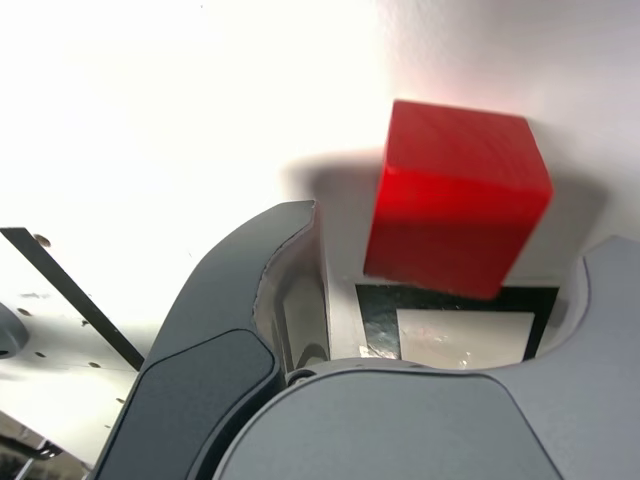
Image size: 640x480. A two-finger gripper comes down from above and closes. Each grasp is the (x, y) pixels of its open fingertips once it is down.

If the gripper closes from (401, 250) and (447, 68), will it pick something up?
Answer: Yes

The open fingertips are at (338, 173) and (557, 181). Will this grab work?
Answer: Yes

